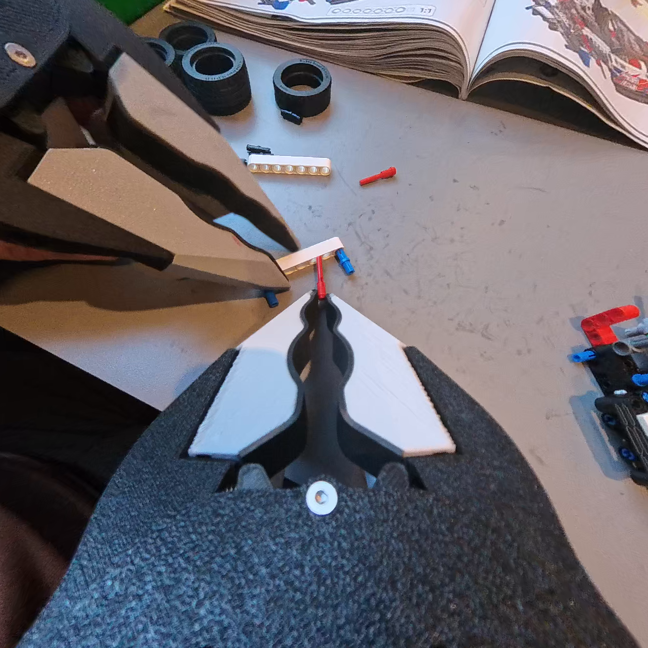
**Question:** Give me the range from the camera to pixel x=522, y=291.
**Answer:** 0.164m.

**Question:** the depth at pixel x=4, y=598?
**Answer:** 0.123m.

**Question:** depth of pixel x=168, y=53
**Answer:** 0.186m.

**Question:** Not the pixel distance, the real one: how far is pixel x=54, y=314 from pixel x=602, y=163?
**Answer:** 0.372m.

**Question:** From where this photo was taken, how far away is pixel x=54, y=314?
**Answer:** 0.148m.

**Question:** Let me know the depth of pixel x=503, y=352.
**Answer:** 0.151m.

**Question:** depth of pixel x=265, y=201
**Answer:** 0.136m.

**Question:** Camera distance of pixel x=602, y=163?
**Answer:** 0.199m.

